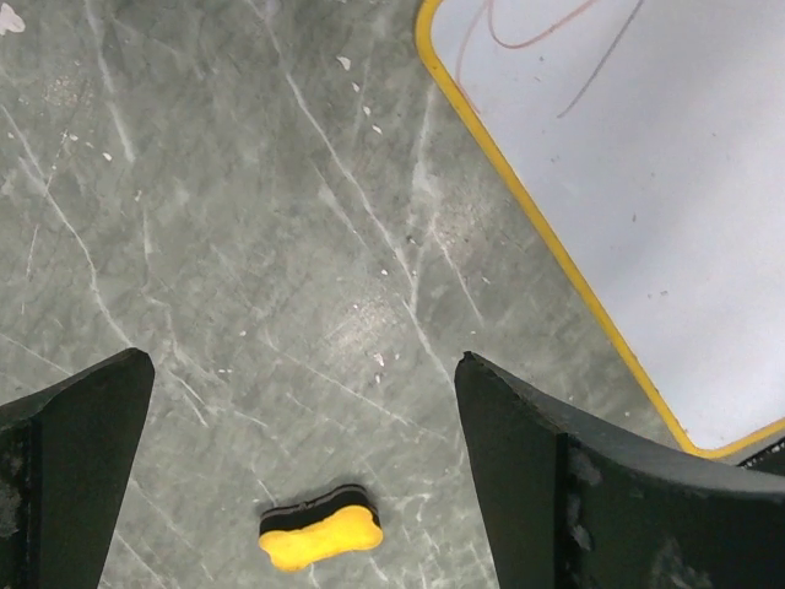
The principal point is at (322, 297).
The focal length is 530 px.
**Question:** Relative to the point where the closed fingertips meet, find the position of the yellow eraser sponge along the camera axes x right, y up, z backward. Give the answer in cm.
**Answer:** (1.0, -11.8, -16.3)

